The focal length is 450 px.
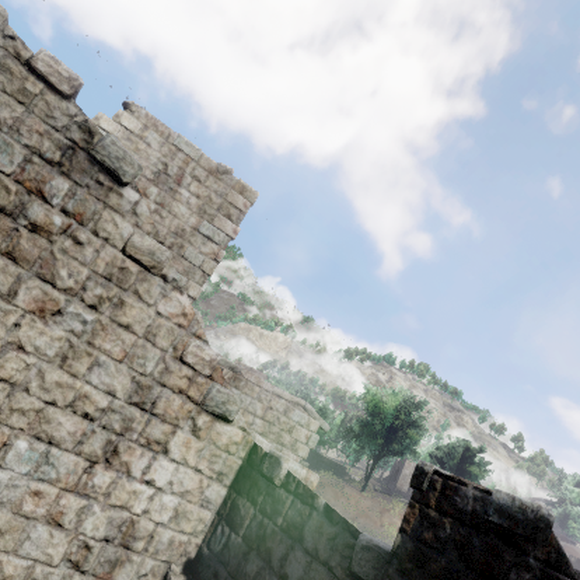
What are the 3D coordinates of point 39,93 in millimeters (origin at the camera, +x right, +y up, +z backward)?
(-3515, 2747, -6437)

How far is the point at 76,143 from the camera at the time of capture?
6.65 meters

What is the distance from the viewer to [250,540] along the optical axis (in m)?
6.59

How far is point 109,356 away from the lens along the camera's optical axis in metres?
6.74

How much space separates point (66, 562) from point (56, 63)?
7.15 meters

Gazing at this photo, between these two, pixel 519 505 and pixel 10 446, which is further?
pixel 10 446

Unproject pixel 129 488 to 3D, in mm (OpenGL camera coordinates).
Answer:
(-2478, -3078, -6807)

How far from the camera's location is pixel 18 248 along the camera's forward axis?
6.16 m

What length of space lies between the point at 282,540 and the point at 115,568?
2.70 metres

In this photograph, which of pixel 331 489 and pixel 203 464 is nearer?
pixel 203 464

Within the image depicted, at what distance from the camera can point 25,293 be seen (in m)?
6.17

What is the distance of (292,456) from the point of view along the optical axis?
14.0 m

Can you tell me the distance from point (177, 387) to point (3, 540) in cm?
300

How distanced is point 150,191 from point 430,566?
10.8 m

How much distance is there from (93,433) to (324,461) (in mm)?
56428

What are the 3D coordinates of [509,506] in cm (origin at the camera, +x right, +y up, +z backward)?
(193, -191, -385)

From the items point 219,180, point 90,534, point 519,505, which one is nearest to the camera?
point 519,505

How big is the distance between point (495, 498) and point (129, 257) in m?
5.77

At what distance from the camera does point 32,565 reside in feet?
19.8

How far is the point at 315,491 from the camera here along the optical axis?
44.0 meters

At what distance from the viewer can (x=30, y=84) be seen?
20.9ft

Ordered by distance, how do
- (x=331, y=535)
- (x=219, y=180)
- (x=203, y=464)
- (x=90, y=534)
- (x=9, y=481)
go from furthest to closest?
1. (x=219, y=180)
2. (x=203, y=464)
3. (x=90, y=534)
4. (x=9, y=481)
5. (x=331, y=535)

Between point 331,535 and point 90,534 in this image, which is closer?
point 331,535
